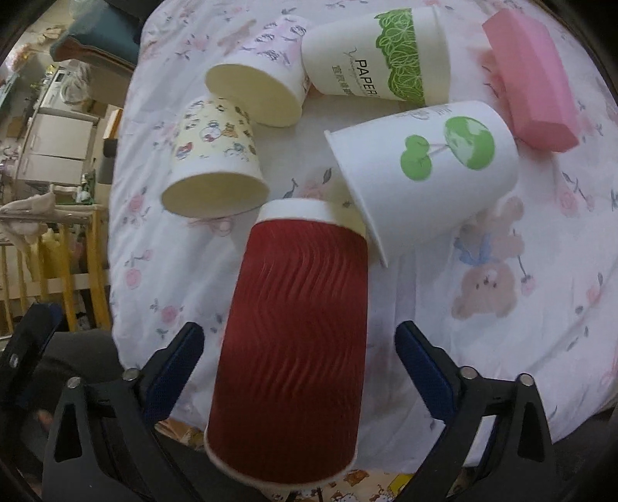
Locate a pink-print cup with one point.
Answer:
(262, 80)

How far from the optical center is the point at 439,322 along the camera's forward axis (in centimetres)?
11.4

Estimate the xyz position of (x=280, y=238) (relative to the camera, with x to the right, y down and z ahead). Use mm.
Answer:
(-7, -7, 96)

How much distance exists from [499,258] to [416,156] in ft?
0.285

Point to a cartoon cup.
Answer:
[214,170]

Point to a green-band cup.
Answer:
(379, 58)

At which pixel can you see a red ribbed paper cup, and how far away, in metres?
(293, 340), 0.083 metres

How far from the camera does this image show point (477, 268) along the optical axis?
106mm

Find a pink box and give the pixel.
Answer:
[529,80]

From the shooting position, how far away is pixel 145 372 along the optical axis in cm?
6.7

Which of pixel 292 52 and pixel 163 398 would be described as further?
pixel 292 52

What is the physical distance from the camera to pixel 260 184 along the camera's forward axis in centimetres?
12.9

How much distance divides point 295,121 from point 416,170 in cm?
9.8

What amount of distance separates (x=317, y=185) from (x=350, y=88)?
2.61 inches

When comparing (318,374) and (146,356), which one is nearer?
(318,374)

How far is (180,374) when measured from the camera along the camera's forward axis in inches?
3.24

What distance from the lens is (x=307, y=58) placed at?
10.0cm

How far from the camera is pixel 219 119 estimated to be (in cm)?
11.7

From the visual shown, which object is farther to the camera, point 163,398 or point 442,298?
point 442,298

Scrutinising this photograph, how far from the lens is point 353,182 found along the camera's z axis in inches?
2.98

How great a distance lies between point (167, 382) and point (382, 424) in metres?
0.125

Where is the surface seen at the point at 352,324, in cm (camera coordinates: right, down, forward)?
(2.1, 2.7, 9.0)
